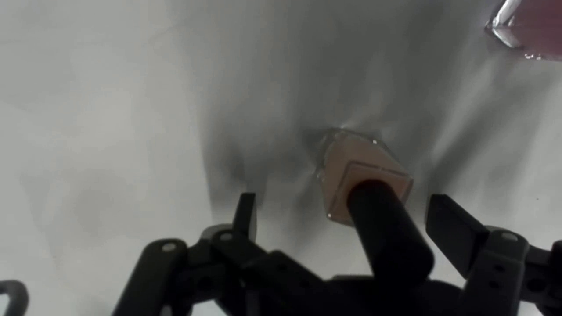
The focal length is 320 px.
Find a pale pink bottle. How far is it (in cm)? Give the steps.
Pixel: (351, 151)
Edge pixels: (320, 186), (392, 156)
Size in pixels = sqrt((392 - 320)^2 + (186 - 156)^2) = 78 px
True size: about 3.3 cm
Distance = focal length * true size / size in pixels = 320 * 3.3 / 78 = 13.5 cm
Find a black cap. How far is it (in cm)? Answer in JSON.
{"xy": [390, 236], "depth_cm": 9.4}
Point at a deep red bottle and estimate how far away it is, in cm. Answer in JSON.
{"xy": [535, 30], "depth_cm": 11.3}
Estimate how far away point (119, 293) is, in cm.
19.6
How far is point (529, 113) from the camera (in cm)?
15.2
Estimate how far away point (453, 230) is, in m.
0.137
